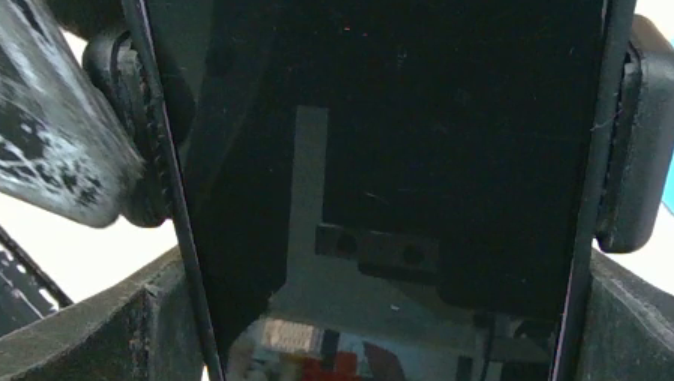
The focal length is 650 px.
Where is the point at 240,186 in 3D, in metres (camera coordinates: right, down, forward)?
(-0.016, -0.001, 0.111)

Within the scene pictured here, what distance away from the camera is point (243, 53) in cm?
9.9

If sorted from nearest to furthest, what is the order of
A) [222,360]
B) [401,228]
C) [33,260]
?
1. [401,228]
2. [222,360]
3. [33,260]

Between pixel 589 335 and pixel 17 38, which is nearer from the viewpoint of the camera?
pixel 17 38

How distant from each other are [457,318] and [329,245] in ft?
0.090

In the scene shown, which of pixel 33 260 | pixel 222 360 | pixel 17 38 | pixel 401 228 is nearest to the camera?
pixel 17 38

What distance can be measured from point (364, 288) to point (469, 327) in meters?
0.021

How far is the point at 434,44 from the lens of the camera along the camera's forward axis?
9.5 centimetres

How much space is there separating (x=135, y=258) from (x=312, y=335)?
239 millimetres

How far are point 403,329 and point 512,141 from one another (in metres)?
0.043

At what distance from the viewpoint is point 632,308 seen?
0.315 feet

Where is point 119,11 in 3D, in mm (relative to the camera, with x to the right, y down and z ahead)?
(-45, -37, 138)

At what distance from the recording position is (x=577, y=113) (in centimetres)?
9.7

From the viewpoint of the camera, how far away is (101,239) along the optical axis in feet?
1.137

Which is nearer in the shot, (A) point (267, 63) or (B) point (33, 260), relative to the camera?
(A) point (267, 63)

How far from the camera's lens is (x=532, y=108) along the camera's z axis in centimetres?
9.8

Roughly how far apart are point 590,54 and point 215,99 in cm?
5.7

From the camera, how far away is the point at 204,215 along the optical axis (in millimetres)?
115

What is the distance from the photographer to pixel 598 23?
3.55 inches

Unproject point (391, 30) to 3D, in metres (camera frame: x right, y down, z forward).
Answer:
(0.008, -0.023, 0.095)

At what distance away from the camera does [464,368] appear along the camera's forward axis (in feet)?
0.408

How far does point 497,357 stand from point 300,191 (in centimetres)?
5.0

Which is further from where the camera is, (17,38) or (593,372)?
(593,372)
